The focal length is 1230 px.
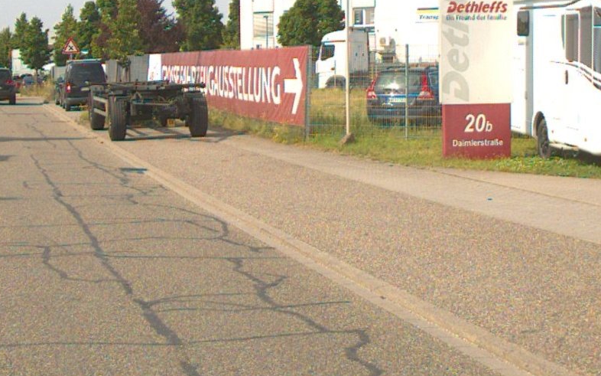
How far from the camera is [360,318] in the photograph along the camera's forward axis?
8475 mm

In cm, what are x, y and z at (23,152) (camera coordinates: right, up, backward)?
(-608, 75, -2684)

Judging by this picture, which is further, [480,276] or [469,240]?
[469,240]

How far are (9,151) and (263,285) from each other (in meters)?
18.1

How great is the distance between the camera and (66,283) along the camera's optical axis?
9.79 metres

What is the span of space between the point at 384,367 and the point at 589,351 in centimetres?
128

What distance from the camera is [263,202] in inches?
631

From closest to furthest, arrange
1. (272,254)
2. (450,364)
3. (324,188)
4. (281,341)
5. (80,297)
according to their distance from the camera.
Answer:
(450,364) < (281,341) < (80,297) < (272,254) < (324,188)

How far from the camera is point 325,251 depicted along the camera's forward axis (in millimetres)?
11540

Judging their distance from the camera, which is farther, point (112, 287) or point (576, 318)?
point (112, 287)

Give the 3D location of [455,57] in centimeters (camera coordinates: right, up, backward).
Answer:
(261, 210, -2088)

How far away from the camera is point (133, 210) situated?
50.7 ft

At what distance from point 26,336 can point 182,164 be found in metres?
15.0

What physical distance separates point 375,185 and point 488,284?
7762mm

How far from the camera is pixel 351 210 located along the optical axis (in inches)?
576

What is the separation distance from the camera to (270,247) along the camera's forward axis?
12171mm

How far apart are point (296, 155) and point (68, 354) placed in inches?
654

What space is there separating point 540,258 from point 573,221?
8.71ft

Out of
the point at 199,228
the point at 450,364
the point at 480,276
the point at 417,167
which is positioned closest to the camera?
the point at 450,364

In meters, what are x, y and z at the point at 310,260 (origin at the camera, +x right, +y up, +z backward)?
(0.09, -0.62, -11.25)

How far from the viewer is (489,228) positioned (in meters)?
12.5

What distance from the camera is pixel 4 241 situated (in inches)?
486

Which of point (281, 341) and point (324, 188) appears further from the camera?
point (324, 188)
